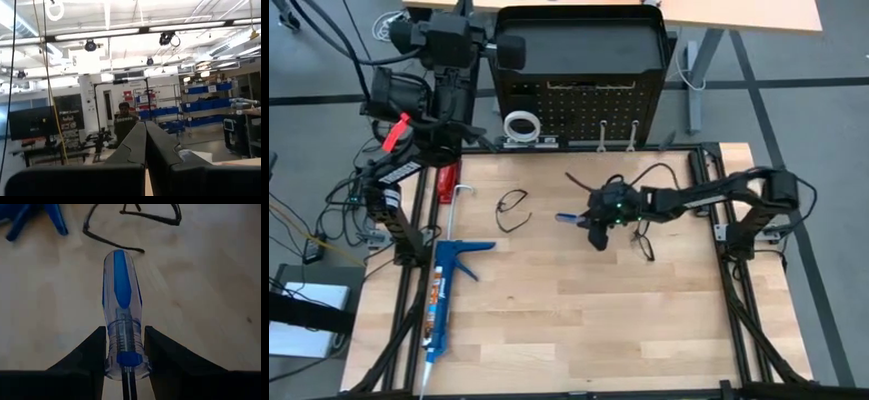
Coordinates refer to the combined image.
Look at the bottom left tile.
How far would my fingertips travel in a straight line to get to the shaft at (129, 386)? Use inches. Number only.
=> 1.5
